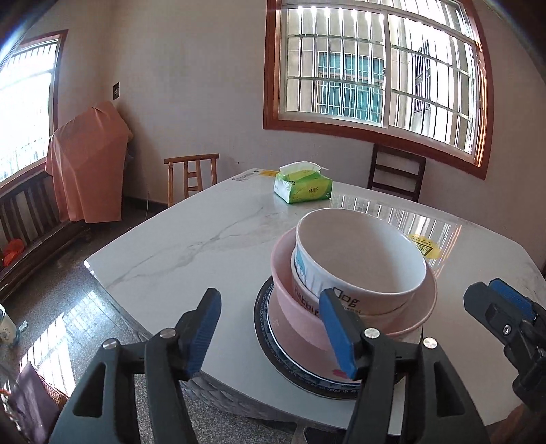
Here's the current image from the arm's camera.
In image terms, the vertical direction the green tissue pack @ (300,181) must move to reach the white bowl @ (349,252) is down.
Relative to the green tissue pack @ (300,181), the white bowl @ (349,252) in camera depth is closer.
